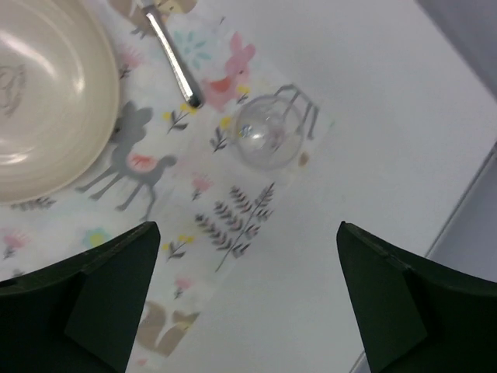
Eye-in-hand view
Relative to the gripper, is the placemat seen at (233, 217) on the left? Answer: Yes
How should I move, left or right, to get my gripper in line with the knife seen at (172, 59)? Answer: left
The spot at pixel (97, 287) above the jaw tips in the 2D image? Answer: No
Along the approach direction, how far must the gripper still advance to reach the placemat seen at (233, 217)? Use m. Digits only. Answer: 0.114
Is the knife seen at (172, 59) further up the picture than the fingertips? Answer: Yes
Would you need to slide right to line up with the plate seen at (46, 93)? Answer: No
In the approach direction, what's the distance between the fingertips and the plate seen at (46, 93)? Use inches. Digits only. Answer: 5.8
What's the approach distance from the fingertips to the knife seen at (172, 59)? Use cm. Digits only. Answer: 19.6
